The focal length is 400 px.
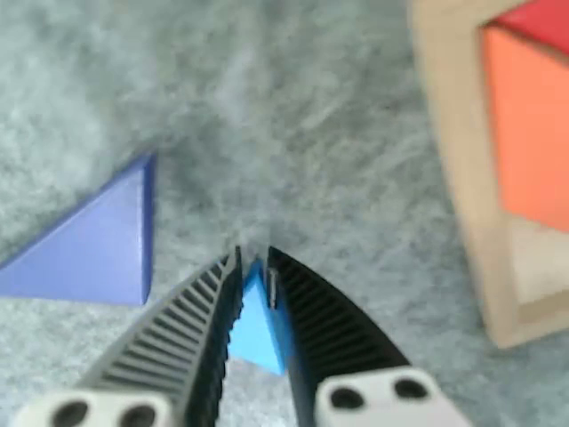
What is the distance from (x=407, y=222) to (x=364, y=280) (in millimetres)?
25

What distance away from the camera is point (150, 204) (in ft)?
0.360

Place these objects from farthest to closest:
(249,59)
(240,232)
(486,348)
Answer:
(486,348) → (240,232) → (249,59)

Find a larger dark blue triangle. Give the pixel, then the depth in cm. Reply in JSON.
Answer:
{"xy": [90, 241], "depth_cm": 11.0}

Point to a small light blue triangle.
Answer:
(256, 325)

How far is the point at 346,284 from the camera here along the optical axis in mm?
133

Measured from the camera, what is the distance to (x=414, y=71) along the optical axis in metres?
0.098

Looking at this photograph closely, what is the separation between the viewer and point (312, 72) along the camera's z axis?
96 millimetres

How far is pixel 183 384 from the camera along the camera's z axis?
77mm

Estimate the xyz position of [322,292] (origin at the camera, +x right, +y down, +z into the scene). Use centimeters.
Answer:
(1.0, 2.0, 10.4)

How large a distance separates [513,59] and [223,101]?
67mm

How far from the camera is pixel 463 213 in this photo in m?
0.114

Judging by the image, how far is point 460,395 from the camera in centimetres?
16.8

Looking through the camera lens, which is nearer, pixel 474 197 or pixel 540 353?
pixel 474 197

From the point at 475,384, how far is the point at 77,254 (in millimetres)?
157

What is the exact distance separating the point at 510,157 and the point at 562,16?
33mm

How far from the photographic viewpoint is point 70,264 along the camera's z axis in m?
0.112

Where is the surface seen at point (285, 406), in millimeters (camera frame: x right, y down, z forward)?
(1, 78, 163)

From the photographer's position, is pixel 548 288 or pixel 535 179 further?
pixel 548 288
